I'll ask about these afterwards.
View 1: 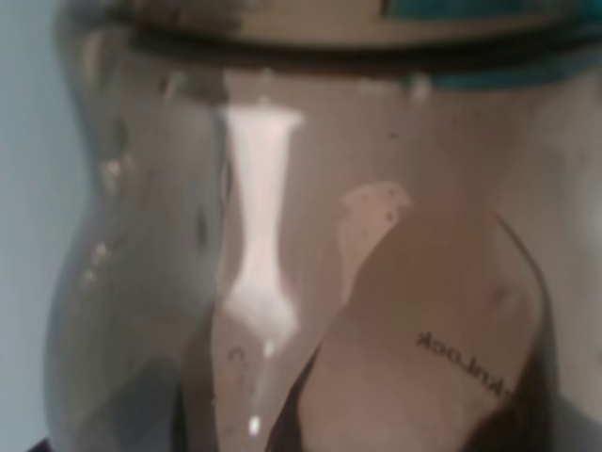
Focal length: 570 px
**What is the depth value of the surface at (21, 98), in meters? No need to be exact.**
0.34 m

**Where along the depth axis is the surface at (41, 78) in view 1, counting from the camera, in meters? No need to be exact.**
0.34 m

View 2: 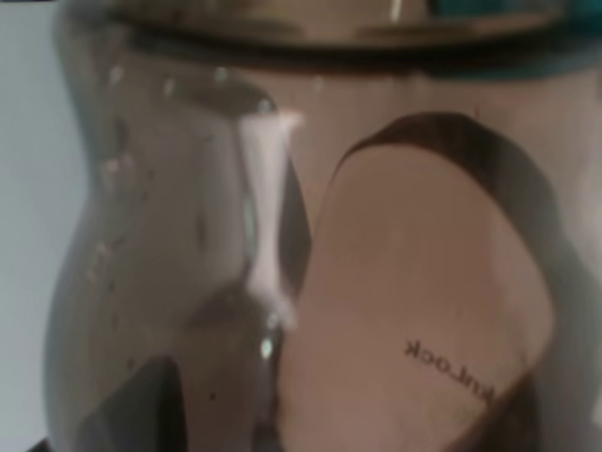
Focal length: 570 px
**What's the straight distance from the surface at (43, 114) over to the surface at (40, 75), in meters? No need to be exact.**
0.02 m

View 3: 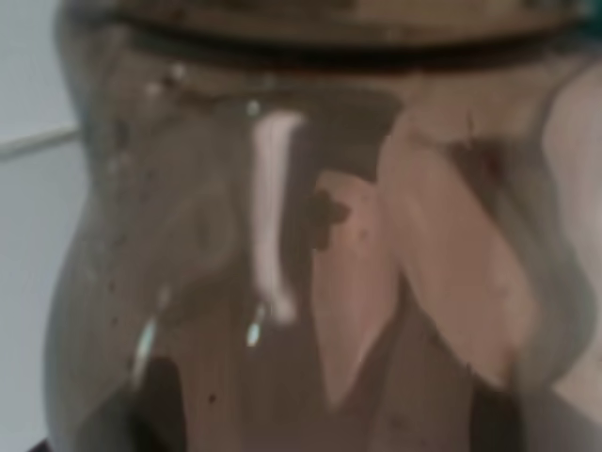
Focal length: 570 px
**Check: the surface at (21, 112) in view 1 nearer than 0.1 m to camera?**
no

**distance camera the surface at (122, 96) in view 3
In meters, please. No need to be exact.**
0.34 m

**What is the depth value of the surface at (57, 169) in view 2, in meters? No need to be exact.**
0.33 m

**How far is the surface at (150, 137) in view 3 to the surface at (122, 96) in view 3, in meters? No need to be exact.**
0.03 m

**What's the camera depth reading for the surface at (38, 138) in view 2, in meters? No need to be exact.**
0.33 m

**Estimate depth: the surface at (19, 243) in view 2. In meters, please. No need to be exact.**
0.32 m

